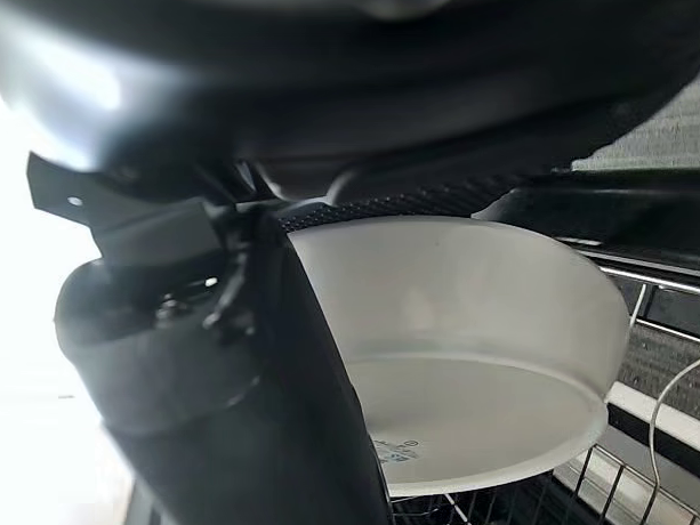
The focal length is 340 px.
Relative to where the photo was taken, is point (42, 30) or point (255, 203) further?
point (255, 203)

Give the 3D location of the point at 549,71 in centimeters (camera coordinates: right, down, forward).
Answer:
(2.8, -2.7, 4.9)

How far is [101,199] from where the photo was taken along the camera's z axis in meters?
0.050

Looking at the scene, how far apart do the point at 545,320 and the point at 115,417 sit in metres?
0.119

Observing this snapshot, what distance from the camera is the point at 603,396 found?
0.130 m

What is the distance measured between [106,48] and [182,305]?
0.031 m

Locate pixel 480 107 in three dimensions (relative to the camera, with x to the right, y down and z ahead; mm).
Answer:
(20, -23, 53)

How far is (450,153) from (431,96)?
0.041ft

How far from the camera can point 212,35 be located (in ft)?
0.128

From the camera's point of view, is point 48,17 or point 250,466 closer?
point 48,17

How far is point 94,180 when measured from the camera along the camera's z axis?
5.0 cm

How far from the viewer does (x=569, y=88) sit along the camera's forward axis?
5.2 centimetres

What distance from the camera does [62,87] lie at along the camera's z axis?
4.2 centimetres

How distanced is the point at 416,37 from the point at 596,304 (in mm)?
122

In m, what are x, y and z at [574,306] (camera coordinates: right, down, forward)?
(0.078, 0.015, 0.119)

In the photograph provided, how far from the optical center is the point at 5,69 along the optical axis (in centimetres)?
4.1

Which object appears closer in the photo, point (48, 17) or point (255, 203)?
point (48, 17)

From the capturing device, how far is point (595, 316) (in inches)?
4.88

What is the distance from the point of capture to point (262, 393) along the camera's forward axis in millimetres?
55

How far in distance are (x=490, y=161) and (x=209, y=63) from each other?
47 millimetres
